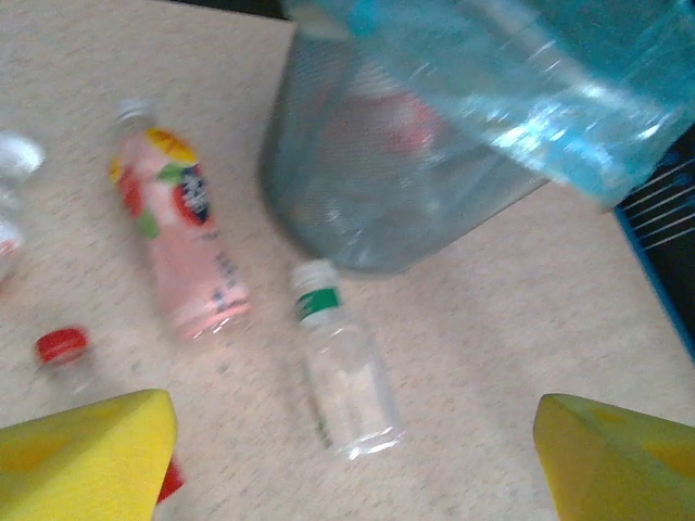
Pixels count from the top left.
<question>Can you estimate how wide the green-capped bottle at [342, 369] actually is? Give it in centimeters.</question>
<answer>Approx. 5.7 centimeters</answer>
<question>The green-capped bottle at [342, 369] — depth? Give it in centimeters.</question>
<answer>Approx. 32.7 centimeters</answer>
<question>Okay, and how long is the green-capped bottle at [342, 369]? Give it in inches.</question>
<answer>Approx. 6.4 inches</answer>
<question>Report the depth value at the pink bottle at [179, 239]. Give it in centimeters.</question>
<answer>Approx. 31.5 centimeters</answer>
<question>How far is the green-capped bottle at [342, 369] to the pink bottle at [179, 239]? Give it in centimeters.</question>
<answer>Approx. 15.8 centimeters</answer>
